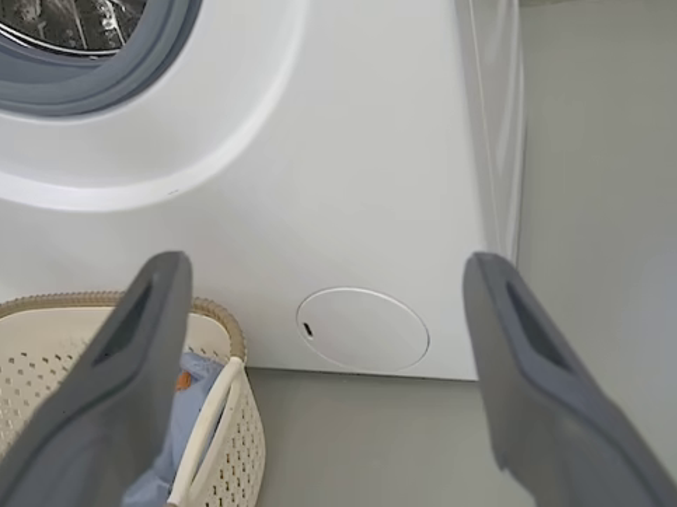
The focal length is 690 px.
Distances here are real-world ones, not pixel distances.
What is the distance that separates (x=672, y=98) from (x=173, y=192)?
2.002ft

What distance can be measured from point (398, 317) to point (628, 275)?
9.30 inches

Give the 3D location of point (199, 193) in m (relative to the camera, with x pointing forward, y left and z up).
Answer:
(0.486, 0.097, 0.042)

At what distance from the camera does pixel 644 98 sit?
32.24 inches

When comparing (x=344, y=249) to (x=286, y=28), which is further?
(x=344, y=249)

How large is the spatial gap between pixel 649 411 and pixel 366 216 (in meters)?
0.26

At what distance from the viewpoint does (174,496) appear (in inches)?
16.07

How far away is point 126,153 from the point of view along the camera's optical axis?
1.639 ft

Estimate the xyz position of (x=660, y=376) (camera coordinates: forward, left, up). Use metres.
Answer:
(0.555, -0.245, -0.092)

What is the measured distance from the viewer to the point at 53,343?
0.62 m

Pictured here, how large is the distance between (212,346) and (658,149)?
0.52m

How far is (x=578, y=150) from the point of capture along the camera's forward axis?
777 mm

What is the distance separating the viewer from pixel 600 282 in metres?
0.63

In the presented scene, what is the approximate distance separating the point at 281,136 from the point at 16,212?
0.835 ft

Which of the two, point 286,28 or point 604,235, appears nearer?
point 286,28

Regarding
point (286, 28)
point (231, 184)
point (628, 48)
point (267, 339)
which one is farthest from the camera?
point (628, 48)

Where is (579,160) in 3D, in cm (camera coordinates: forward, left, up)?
(76.1, -26.2, 10.2)

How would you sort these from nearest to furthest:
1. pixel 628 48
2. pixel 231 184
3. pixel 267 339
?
pixel 231 184 → pixel 267 339 → pixel 628 48

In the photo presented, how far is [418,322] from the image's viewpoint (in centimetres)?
52.6

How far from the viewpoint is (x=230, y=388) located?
1.525 ft

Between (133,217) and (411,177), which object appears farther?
(133,217)

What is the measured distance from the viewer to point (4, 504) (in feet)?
0.23

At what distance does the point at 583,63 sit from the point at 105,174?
65.6cm
